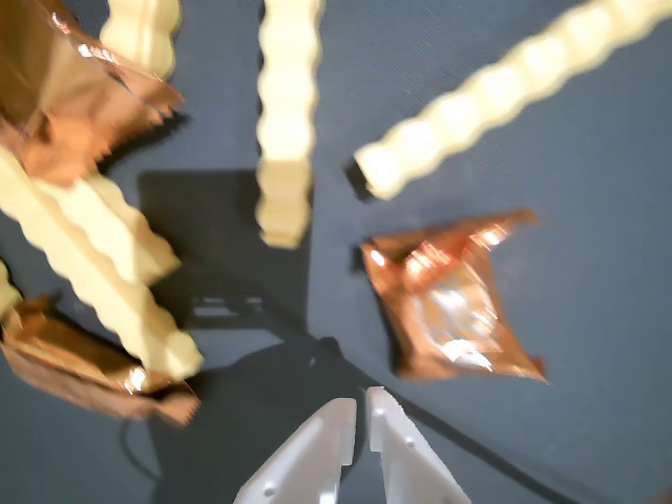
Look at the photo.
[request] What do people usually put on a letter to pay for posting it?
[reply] a postage stamp
[request] Is the foil packet at (452, 299) less than 6.3 cm from the camera? Return a boolean.
[reply] False
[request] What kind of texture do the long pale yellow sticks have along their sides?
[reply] wavy, crinkled ridges
[request] Report the depth value at the spot at (286, 117). In centimeters, please.
[reply] Around 10.1 cm.
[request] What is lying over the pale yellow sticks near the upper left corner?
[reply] A shiny copper-coloured packet is lying over them.
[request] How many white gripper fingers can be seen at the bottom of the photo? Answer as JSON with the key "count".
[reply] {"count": 2}
